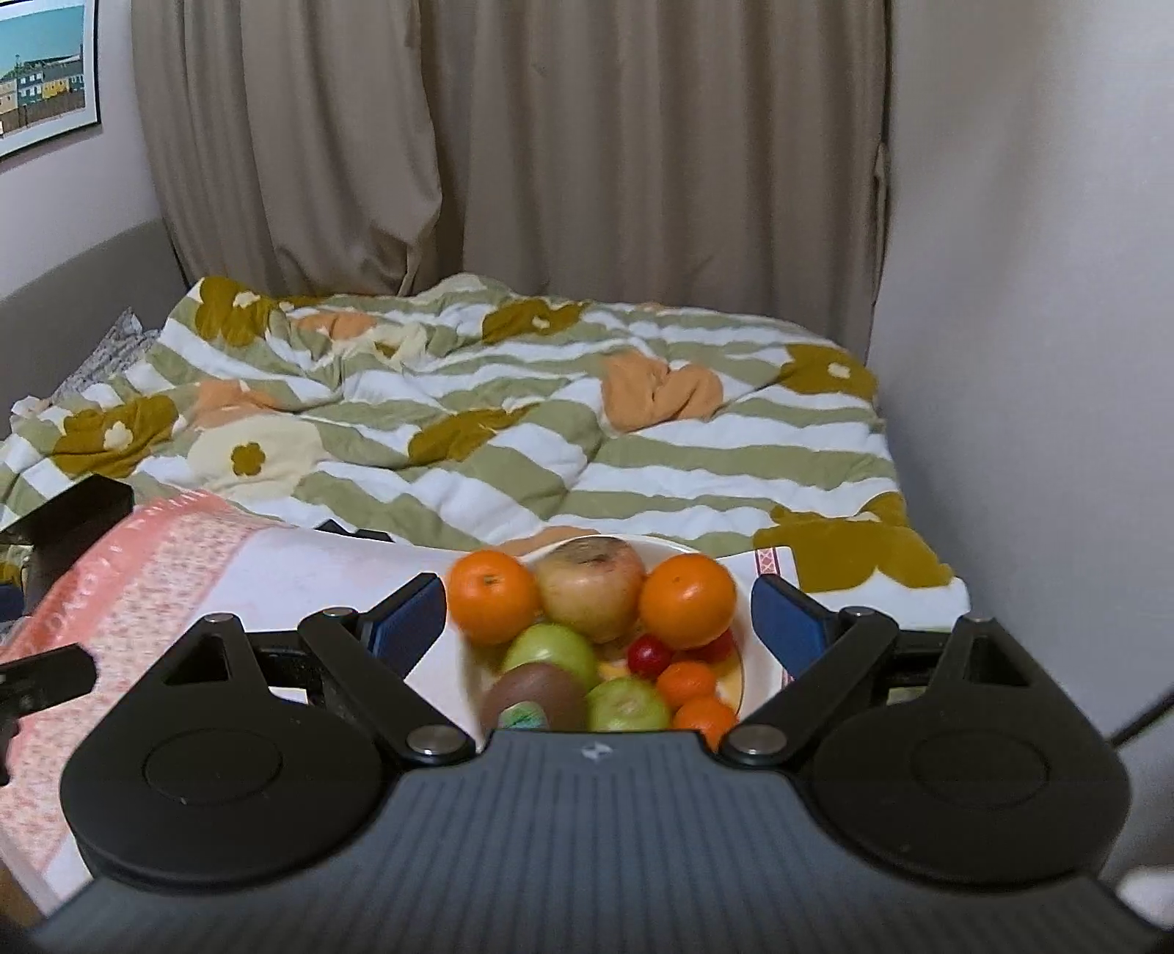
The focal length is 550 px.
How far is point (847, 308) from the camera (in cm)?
128.2
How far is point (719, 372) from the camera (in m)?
0.982
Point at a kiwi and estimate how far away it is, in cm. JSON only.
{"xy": [536, 693], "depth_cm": 24.5}
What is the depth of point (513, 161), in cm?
124.2
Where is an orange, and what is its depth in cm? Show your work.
Position in the image: (690, 594)
Edges: (646, 627), (730, 575)
Apparent size = sqrt((730 - 646)^2 + (627 - 575)^2) = 99 px
Actual size ≈ 5.8 cm
Distance = focal length * actual size / apparent size = 550 * 5.8 / 99 = 32.2 cm
